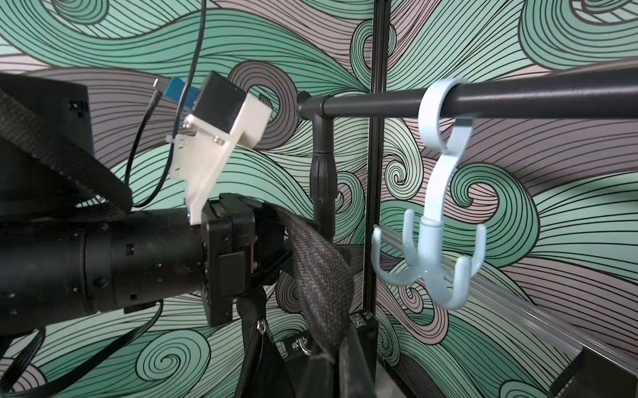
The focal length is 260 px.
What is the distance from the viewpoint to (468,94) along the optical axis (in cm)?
13.7

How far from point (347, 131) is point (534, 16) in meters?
0.41

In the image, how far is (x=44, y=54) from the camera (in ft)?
1.29

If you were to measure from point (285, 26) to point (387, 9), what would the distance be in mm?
261

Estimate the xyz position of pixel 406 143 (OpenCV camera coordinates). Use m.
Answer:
(0.221, -0.130, 0.625)

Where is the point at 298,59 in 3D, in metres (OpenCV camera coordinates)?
(-0.044, -0.286, 0.560)

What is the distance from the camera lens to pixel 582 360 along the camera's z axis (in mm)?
341

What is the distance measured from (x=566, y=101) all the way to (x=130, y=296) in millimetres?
242

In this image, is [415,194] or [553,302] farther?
[415,194]

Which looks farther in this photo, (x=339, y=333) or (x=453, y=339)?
(x=453, y=339)

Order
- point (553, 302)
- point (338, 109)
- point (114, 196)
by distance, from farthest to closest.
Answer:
point (553, 302) > point (338, 109) > point (114, 196)

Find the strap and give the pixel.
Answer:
(316, 275)

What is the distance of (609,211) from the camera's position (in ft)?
1.07

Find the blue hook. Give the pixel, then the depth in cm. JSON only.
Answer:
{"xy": [434, 251], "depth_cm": 17.4}

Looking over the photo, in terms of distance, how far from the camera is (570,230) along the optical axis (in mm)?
365

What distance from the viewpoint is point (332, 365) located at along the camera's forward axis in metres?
0.07

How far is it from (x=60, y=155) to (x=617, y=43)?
547 millimetres

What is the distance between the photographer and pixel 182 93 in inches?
6.37

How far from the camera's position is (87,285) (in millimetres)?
145
